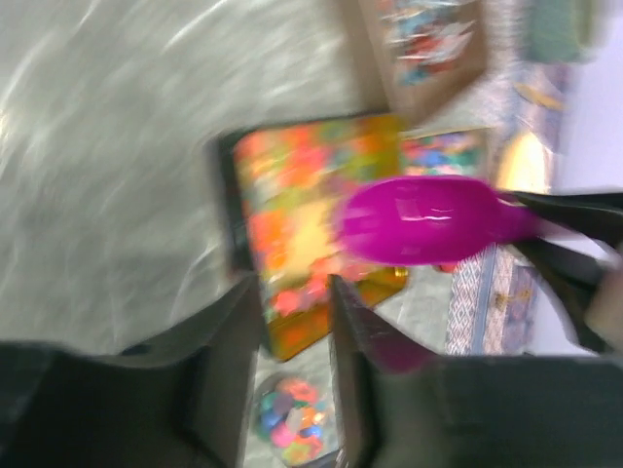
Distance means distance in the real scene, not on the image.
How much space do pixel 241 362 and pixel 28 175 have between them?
7.21 inches

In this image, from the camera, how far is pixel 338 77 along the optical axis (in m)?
0.354

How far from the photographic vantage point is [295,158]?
1.051ft

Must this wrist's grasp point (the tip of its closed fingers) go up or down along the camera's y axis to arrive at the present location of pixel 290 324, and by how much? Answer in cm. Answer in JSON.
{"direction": "down", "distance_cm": 5.9}

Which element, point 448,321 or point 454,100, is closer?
point 454,100

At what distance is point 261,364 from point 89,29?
0.277 metres

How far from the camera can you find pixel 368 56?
1.068ft

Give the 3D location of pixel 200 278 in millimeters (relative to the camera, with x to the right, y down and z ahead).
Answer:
(-84, 32, 290)

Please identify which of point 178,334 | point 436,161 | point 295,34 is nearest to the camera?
point 178,334

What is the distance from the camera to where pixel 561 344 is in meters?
0.806

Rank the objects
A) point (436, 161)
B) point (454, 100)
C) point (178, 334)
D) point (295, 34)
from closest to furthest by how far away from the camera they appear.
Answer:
point (178, 334) < point (295, 34) < point (454, 100) < point (436, 161)

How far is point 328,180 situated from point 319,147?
0.108ft

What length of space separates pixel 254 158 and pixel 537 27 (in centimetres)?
52.0

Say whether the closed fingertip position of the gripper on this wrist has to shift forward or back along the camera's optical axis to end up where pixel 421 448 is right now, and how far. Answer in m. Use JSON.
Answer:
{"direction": "back", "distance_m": 0.106}

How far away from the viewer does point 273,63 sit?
1.004 feet

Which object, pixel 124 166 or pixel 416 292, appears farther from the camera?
pixel 416 292

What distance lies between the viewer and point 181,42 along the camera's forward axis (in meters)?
0.257

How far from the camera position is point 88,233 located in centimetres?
23.5

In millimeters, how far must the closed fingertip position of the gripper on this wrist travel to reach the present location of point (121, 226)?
155

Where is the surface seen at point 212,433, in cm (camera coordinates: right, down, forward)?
(-2.1, 4.3, 8.3)

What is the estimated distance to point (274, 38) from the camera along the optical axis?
0.303 m

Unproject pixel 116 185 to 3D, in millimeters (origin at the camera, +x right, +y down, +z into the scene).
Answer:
(-124, -32, 242)

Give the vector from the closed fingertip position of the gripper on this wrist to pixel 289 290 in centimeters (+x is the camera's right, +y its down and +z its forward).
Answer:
(-1.2, 3.0, 19.0)

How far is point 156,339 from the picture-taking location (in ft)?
0.273

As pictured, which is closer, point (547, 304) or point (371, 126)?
point (371, 126)

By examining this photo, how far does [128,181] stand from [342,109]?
0.683 ft

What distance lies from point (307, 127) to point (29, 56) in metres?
0.189
